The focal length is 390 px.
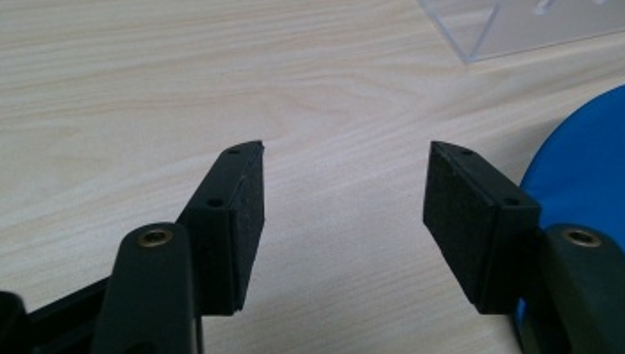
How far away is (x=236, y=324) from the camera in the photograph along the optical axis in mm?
133

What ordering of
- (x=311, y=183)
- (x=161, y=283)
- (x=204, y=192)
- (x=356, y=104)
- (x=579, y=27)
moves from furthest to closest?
(x=579, y=27)
(x=356, y=104)
(x=311, y=183)
(x=204, y=192)
(x=161, y=283)

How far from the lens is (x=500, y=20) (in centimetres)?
18.3

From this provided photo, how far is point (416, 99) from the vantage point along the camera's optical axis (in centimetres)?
19.1

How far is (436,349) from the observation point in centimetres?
13.2

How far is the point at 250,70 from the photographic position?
0.193 m

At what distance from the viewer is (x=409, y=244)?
0.151 meters

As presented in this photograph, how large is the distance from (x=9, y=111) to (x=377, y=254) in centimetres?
17.0

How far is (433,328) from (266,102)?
0.119m

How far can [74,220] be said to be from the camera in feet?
0.485

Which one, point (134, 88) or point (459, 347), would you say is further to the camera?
point (134, 88)

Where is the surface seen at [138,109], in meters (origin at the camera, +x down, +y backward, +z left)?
(-0.030, -0.177, 0.079)

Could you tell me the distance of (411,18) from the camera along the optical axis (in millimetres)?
223

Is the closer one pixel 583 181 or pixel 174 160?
pixel 583 181

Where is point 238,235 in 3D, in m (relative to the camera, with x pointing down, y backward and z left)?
(0.012, -0.079, 0.015)

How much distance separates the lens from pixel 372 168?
168 mm

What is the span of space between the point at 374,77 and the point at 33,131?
0.157 metres

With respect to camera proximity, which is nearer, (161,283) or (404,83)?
(161,283)

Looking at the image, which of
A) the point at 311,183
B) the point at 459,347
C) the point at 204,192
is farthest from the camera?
the point at 311,183

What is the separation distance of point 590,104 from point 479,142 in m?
0.049

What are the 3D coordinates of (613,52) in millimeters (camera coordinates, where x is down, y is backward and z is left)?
(-72, -219, -176)

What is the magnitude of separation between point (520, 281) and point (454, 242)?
0.058 ft

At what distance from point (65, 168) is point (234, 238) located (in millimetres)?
118
